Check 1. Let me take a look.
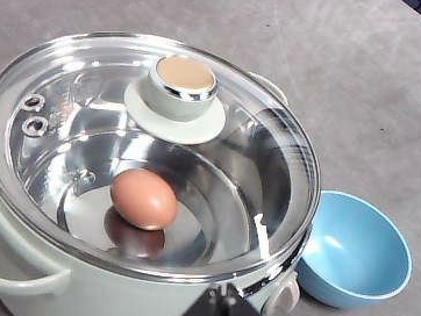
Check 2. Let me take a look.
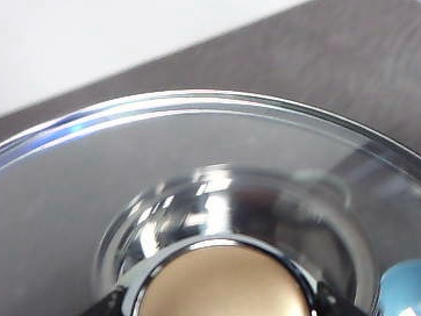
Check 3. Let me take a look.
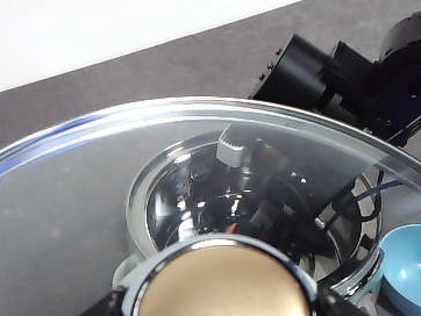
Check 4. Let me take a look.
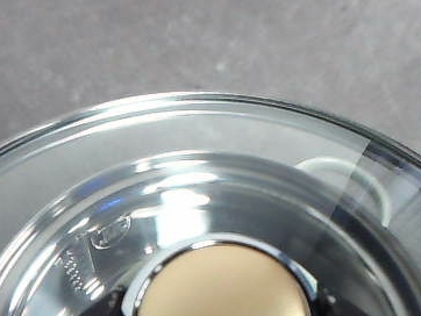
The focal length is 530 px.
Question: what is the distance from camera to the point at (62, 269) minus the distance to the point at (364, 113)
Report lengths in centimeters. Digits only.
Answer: -34.8

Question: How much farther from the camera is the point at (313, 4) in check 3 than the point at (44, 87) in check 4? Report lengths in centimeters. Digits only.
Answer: 55.7

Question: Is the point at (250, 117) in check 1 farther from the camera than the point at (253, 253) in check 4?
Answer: Yes.

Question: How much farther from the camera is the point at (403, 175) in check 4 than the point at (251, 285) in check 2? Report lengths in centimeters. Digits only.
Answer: 9.8

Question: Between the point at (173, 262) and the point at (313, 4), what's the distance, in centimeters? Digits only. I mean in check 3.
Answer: 105.4

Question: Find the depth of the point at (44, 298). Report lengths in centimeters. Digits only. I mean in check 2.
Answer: 19.0

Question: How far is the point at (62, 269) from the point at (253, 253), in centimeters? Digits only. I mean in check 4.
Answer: 10.1

